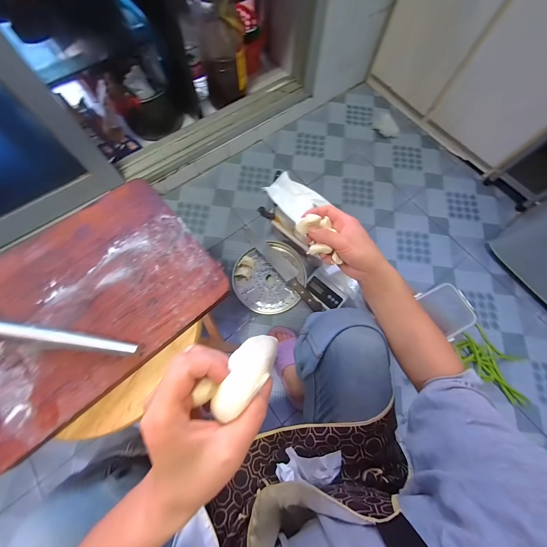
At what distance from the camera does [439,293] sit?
2.575 ft

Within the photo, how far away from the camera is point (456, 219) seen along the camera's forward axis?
0.840 meters

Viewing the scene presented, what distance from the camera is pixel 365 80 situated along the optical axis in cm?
100.1

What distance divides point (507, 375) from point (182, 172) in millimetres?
1304

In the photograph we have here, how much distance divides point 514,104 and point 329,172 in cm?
55.7

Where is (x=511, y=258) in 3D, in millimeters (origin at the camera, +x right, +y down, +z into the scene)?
(800, -49, 773)

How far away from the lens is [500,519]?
17.5cm

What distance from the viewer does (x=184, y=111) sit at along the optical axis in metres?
0.784

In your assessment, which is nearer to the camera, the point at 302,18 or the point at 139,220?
the point at 139,220

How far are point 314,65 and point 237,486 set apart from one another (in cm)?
122.3

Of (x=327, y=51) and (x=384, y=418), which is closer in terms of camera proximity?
(x=384, y=418)

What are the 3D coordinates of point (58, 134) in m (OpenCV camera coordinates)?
(-0.517, -0.334, 0.552)

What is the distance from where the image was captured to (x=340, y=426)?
348 millimetres

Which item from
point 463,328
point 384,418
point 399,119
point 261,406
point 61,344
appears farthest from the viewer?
point 399,119

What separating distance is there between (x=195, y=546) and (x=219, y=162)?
1.023 m

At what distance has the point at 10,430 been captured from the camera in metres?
0.262

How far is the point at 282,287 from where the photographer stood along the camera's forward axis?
0.730m

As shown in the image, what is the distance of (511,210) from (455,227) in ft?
0.707

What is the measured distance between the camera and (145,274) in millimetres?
331

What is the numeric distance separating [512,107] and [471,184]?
0.751 ft

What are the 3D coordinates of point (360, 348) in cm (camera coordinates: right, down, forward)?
(12.5, 10.8, 33.1)

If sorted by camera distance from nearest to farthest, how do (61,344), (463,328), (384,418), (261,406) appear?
1. (261,406)
2. (61,344)
3. (384,418)
4. (463,328)
